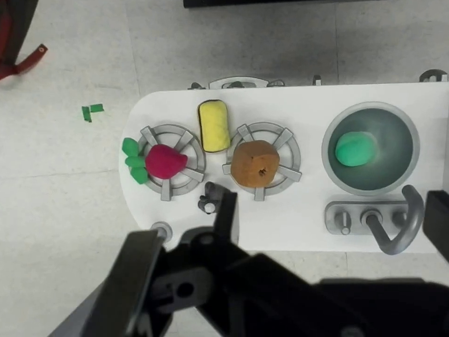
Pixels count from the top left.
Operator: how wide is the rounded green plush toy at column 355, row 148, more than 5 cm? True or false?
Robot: True
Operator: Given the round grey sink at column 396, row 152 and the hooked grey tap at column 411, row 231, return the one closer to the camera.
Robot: The hooked grey tap
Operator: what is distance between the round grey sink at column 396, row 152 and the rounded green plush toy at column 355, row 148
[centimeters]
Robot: Around 7.3 cm
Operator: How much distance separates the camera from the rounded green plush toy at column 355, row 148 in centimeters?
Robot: Around 59.3 cm
